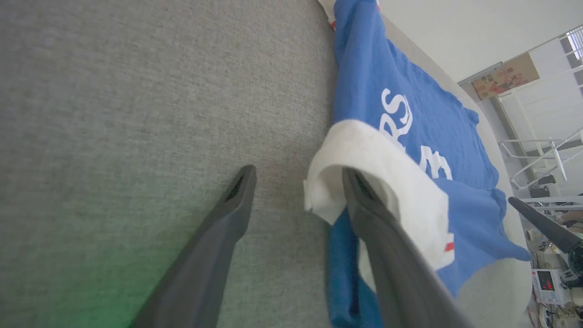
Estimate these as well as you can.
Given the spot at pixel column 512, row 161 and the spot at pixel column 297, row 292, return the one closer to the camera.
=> The spot at pixel column 297, row 292
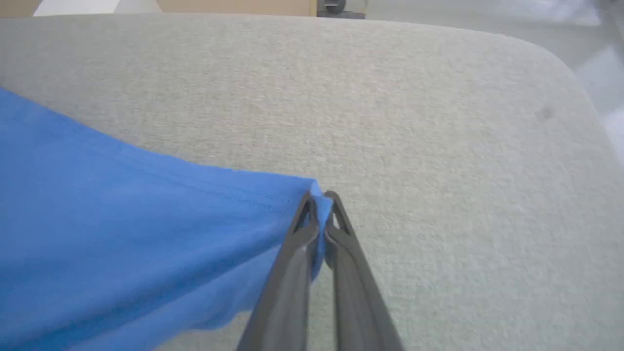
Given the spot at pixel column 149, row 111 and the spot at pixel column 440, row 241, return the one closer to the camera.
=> The spot at pixel column 440, row 241
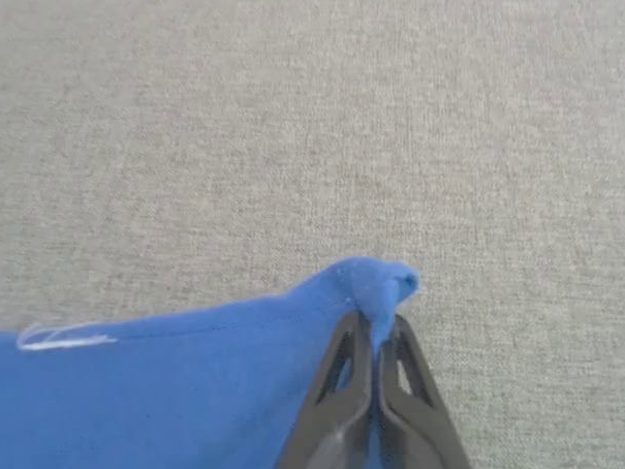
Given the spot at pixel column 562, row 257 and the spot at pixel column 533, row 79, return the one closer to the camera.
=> The spot at pixel column 562, row 257
